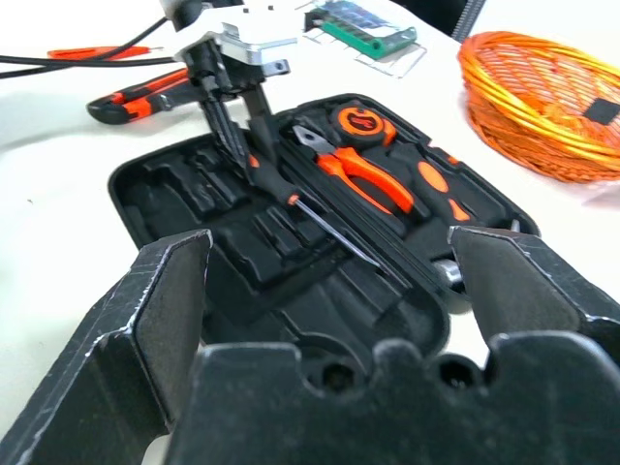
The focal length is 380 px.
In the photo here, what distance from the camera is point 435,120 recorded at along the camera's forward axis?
18.55 inches

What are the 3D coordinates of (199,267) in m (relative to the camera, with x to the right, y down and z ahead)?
(-0.027, 0.009, 0.095)

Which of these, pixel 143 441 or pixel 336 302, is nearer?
pixel 143 441

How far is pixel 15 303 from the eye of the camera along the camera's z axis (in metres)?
0.228

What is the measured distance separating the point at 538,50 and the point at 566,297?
572 millimetres

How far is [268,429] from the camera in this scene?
0.049 m

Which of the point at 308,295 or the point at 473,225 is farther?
the point at 473,225

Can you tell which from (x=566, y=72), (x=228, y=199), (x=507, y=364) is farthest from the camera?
(x=566, y=72)

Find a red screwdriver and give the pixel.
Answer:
[91, 50]

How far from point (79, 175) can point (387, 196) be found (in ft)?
0.828

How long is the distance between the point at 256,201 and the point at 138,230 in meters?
0.089

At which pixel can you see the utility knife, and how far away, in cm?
(144,91), 36.9 cm

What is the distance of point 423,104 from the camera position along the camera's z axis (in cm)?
49.4

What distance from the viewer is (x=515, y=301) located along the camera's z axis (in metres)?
0.076

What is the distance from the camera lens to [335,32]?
0.562 m

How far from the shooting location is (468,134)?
46.1 centimetres

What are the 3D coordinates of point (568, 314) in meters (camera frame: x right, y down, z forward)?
(0.042, 0.014, 0.061)

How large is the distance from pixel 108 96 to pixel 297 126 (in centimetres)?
18.0

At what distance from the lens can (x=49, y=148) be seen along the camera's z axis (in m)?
0.316
